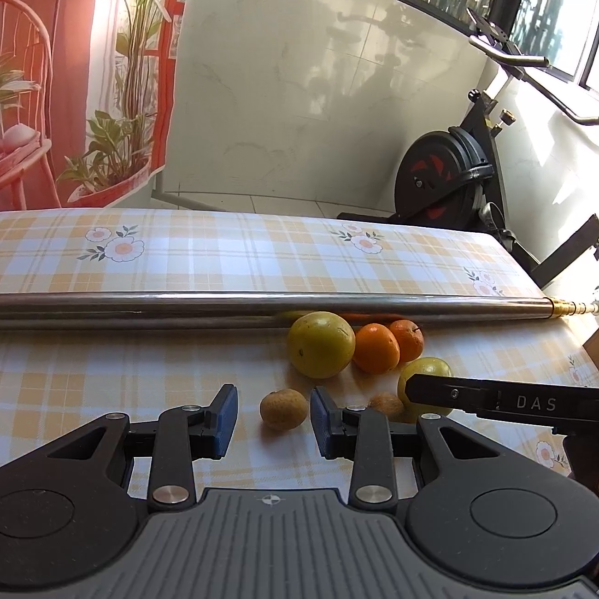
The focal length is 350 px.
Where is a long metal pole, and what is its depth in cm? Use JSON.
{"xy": [102, 308], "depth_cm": 22.2}
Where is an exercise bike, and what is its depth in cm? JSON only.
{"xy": [448, 177], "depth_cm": 104.5}
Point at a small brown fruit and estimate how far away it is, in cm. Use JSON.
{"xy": [284, 408], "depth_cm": 20.3}
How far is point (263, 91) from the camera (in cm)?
107.9
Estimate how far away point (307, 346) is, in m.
0.226
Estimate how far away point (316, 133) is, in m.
1.251
